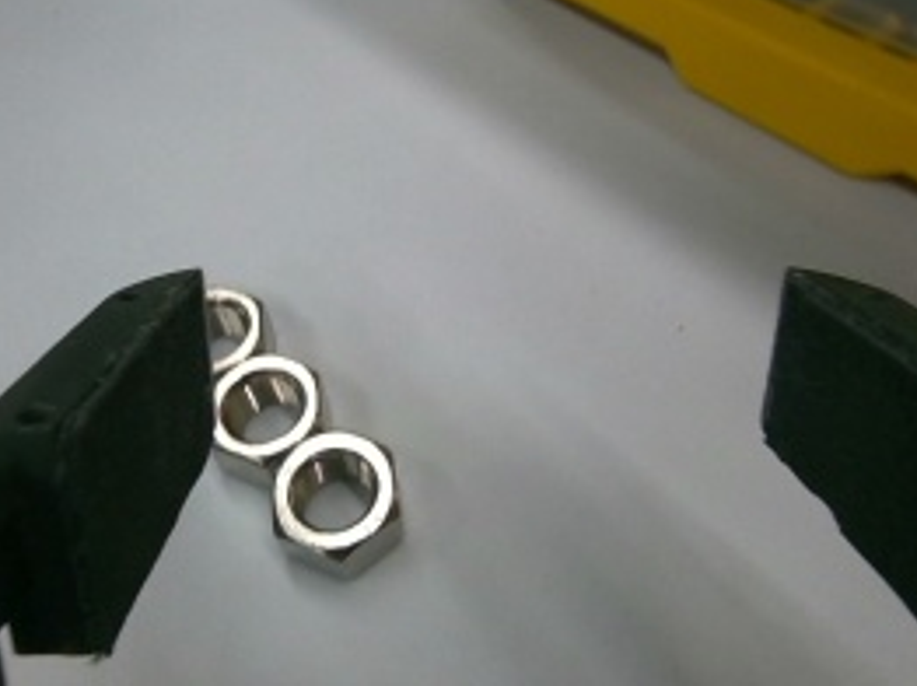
The width across the nut near x=337, y=456 works out to 21mm.
The distance from the camera to the nut near x=337, y=456 is 132mm.
